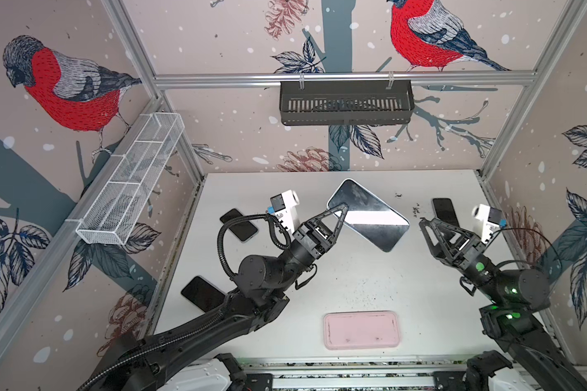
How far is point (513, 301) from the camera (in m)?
0.530
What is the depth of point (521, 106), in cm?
103.5
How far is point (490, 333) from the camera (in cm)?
56.6
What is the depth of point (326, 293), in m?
0.909
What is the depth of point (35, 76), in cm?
60.3
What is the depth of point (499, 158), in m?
1.199
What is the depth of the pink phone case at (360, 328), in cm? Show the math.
Endpoints: (323, 330), (398, 327)
Real span ≈ 20.5 cm
Span in the image = √((398 - 323)² + (330 - 327)²) = 75 px
Focal length ≈ 300 px
Distance from the camera = focal length · real span / span in the image = 300 · 20.5 / 75 = 82.0 cm
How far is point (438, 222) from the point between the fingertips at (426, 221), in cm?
4.0
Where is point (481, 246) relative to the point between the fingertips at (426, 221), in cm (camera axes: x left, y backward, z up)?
-8.3, 5.7, -4.2
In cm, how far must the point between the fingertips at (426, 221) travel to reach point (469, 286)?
15.2
